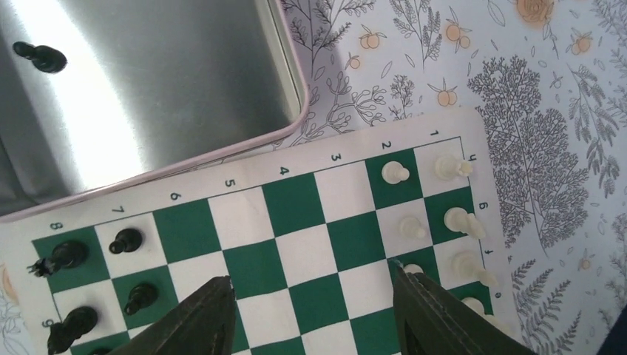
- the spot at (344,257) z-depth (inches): 8.9
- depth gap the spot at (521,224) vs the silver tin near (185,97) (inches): 1.6
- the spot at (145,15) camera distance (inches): 7.8
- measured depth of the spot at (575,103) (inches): 9.6
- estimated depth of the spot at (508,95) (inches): 9.3
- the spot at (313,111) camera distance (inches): 8.6
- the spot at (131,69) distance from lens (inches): 7.9
